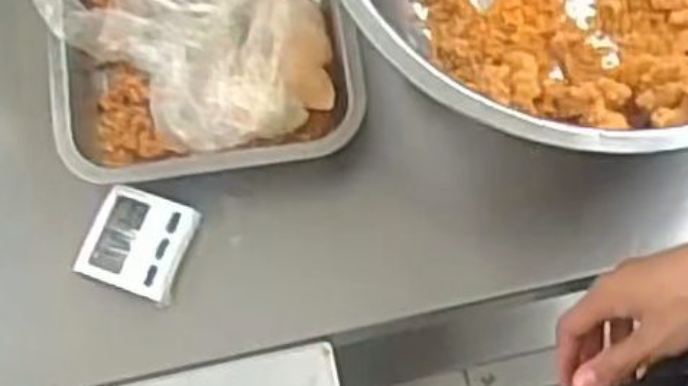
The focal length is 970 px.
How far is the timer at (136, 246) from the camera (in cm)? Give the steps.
Edges: (155, 194), (118, 291)
Physical size ≈ 7.1 cm
Size in pixels = √((155 - 118)² + (291 - 194)²) = 104 px
Depth = focal length · physical size / size in pixels = 970 · 7.1 / 104 = 66.2 cm
